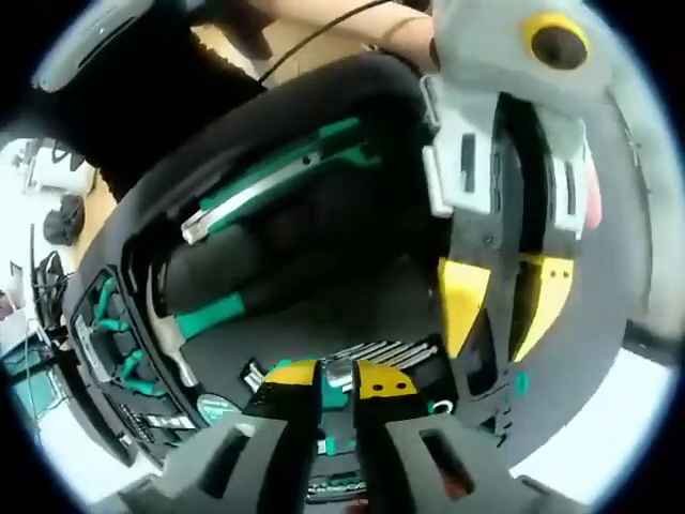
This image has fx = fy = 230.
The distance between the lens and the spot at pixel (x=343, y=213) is 0.126m.
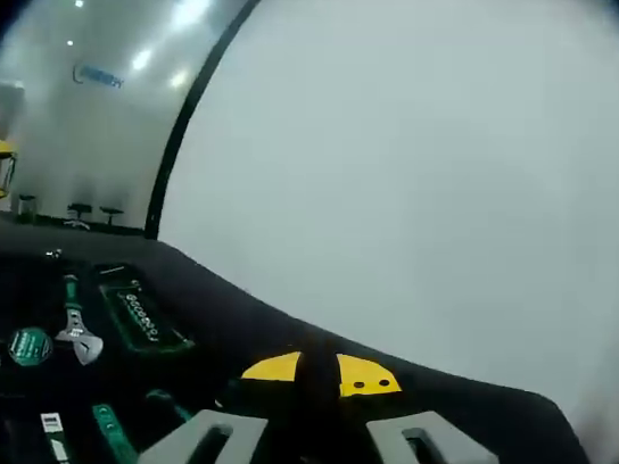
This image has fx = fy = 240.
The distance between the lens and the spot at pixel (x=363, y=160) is 0.409m.
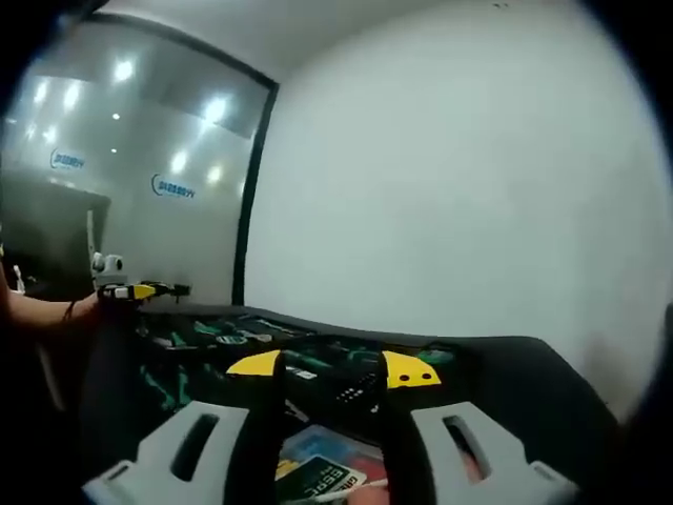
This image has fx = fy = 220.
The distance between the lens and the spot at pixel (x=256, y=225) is 1.092m.
